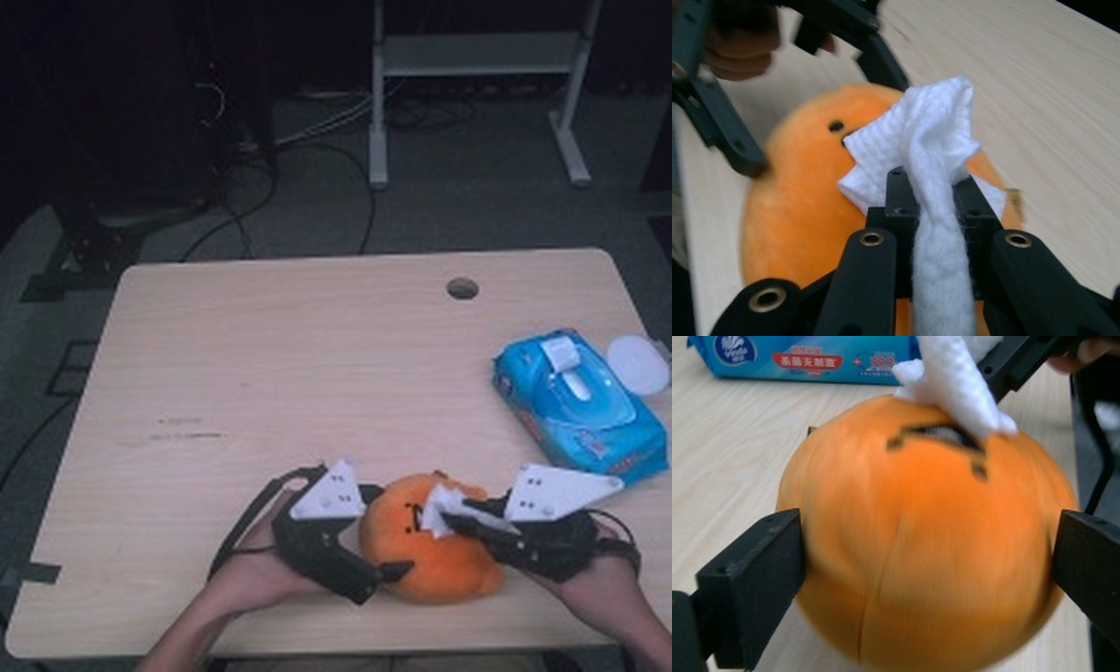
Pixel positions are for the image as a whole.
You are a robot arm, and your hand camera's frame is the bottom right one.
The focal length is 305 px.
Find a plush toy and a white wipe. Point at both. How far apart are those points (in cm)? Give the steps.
Plush toy: pixel (920, 546), depth ≈ 8.8 cm
White wipe: pixel (955, 383), depth ≈ 9.6 cm
Difference across the image ≈ 5.2 cm
Depth difference = 9.6 - 8.8 = 0.8 cm
Straight-line distance = sqrt(difference across the image^2 + depth difference^2) = sqrt(5.2^2 + 0.8^2) = 5.3 cm
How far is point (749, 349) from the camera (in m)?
0.26
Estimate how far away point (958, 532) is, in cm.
8.8
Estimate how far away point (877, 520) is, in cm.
8.8
